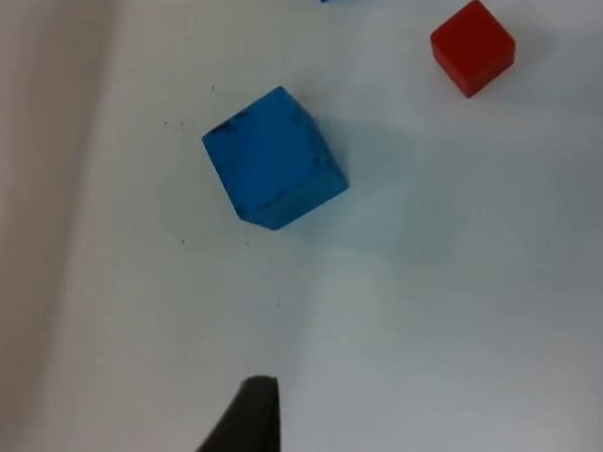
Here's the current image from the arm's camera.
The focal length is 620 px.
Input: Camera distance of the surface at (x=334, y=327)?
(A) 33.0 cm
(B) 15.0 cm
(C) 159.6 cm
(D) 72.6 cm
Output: A
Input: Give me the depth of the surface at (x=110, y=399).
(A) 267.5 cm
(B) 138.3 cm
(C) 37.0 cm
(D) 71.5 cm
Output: C
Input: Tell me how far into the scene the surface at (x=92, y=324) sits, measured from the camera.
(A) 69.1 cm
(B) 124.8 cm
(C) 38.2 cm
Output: C
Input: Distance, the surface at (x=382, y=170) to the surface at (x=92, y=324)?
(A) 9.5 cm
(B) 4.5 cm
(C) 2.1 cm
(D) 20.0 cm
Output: D
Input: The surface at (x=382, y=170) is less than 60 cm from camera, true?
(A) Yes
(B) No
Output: A
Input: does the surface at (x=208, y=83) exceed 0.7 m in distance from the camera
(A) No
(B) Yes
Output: A
